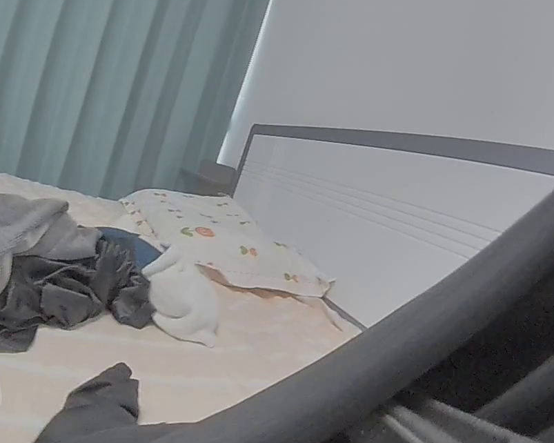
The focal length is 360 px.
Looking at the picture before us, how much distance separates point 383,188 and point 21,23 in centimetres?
153.2

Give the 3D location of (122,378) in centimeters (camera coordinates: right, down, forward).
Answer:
(-13.9, 15.4, 30.6)

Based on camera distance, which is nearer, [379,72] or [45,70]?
[379,72]

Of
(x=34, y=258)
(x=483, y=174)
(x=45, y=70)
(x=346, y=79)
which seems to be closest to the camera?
(x=34, y=258)

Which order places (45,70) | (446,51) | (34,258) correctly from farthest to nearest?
1. (45,70)
2. (446,51)
3. (34,258)

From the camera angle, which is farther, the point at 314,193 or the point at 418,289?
the point at 314,193

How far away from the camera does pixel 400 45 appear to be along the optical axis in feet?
2.978

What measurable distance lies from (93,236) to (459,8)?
3.007ft

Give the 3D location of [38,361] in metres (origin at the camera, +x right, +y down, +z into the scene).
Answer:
(-0.241, 0.157, 0.309)

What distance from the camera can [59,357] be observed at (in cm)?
33.3

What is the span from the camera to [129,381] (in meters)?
0.307

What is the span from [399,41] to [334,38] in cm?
31.4

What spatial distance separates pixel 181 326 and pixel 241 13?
5.391 ft

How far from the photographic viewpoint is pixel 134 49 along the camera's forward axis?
55.72 inches

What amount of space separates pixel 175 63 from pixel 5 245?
1465mm

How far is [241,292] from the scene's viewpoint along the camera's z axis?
2.583 ft

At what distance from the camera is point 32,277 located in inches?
14.18

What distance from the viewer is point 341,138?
39.64 inches

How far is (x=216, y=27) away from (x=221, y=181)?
0.772 meters

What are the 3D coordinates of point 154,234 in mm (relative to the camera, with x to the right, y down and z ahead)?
(-312, 35, 893)

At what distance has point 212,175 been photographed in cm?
162.5

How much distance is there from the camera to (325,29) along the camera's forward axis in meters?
1.217

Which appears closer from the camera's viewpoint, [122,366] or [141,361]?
[122,366]
